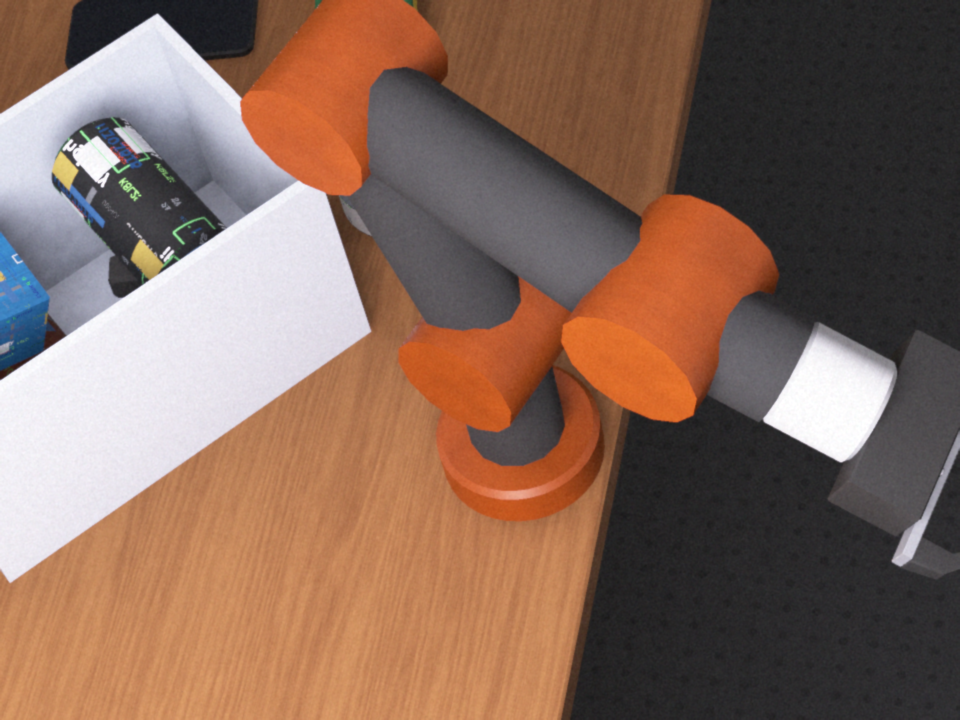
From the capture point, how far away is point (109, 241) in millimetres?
1633

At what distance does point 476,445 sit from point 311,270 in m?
0.163

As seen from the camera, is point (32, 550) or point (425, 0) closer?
point (32, 550)

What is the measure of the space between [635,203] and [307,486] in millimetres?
313

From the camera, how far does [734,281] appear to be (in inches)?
50.89

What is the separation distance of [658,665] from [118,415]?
0.791 metres

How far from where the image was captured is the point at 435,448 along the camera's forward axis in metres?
1.657

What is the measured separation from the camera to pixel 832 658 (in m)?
2.226

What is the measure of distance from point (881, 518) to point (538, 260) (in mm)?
227

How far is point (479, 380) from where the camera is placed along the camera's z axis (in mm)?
1485

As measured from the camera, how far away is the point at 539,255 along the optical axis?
1317mm

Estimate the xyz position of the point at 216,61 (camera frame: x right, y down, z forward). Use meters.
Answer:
(-0.202, -0.228, 1.893)

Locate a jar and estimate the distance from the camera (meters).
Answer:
[131,197], 1.619 meters

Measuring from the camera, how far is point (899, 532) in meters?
1.314

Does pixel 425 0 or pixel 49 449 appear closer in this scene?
pixel 49 449

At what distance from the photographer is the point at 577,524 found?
63.24 inches

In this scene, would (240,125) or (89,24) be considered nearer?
(240,125)

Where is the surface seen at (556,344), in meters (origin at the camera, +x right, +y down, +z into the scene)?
(0.047, -0.009, 1.516)
